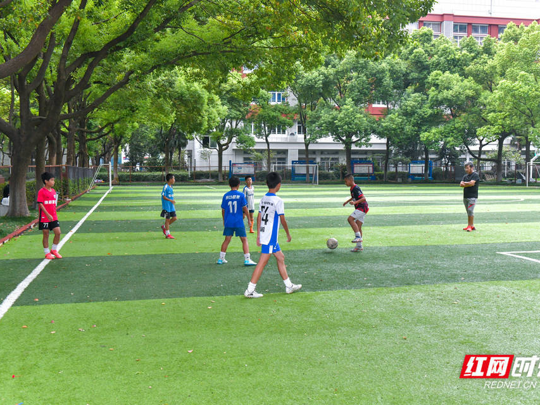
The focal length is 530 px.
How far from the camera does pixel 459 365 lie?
4.90 metres

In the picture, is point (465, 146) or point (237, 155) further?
point (237, 155)

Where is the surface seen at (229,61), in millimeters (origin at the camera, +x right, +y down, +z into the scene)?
(-1388, -4851, 18351)

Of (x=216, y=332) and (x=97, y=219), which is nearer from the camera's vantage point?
(x=216, y=332)

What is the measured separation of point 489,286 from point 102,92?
24609mm

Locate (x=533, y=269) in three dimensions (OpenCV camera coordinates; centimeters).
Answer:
(461, 118, 929)

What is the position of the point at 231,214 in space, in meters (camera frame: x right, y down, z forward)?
(-0.70, 0.22, 9.71)

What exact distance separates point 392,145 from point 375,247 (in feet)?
155

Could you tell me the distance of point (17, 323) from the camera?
635 cm

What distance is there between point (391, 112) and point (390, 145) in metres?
6.85

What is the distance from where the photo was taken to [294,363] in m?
4.99

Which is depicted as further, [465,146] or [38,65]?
[465,146]

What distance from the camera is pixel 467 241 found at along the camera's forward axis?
42.2 feet

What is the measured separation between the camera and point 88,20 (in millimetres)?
17134

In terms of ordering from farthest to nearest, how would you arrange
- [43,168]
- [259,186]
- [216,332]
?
[259,186] > [43,168] > [216,332]

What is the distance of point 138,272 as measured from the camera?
9481 mm

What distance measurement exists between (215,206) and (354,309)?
723 inches

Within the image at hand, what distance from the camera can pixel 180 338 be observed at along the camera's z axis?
5761 millimetres

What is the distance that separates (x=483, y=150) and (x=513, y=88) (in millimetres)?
26227

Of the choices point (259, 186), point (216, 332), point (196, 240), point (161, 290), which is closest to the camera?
point (216, 332)

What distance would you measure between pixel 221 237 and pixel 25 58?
669cm

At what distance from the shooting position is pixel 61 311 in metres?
6.89

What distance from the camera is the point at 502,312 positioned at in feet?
21.9
